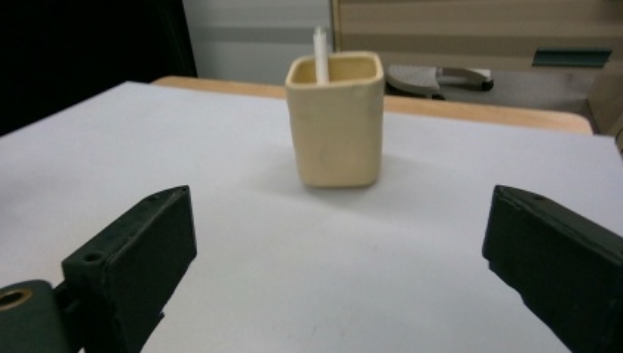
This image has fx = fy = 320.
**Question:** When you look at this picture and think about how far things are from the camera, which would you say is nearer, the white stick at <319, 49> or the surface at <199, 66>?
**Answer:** the white stick at <319, 49>

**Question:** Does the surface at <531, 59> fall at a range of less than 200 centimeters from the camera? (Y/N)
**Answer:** Y

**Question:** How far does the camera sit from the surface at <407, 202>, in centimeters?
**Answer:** 29.3 centimeters

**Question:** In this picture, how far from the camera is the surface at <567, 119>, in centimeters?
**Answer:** 41.5 centimeters

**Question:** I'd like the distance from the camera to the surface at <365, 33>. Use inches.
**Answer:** 56.4 inches

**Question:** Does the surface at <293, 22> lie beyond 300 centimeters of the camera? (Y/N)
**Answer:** N

